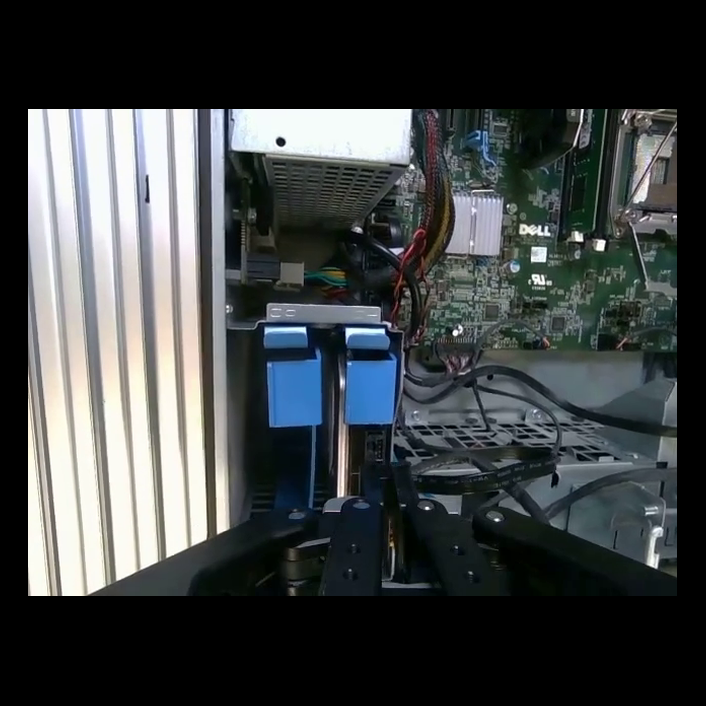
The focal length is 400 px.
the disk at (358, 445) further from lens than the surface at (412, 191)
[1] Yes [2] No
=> 2
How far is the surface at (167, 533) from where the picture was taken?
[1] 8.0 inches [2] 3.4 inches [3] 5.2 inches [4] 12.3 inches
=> 4
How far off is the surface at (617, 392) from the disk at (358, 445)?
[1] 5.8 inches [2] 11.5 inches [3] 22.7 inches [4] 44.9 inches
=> 2
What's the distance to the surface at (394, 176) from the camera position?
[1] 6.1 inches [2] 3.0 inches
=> 1
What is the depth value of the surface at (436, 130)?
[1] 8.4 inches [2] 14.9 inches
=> 1
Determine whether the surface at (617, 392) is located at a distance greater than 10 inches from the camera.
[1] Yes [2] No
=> 1
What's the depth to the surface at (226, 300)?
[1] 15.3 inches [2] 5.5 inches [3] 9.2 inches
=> 2
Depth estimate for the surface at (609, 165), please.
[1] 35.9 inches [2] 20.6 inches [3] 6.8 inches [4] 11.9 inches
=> 4
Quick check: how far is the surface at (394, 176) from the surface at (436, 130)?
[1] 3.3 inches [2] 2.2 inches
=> 1
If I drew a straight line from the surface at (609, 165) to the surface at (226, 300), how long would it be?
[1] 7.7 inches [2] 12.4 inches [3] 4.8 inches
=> 2
